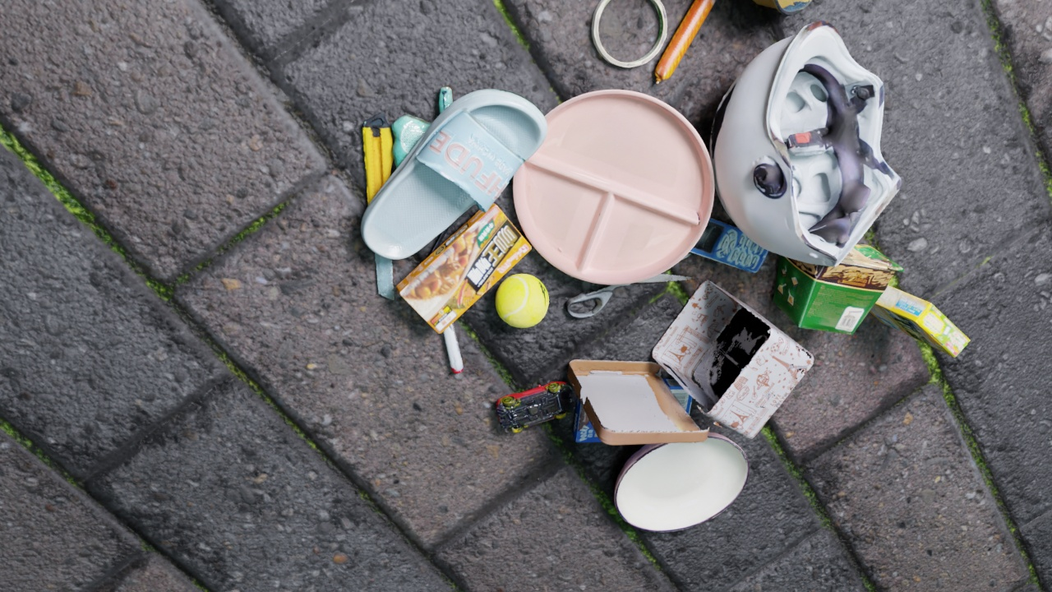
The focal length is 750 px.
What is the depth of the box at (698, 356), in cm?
92.9
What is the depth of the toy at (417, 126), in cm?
84.2
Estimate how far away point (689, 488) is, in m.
1.029
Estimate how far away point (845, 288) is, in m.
0.904
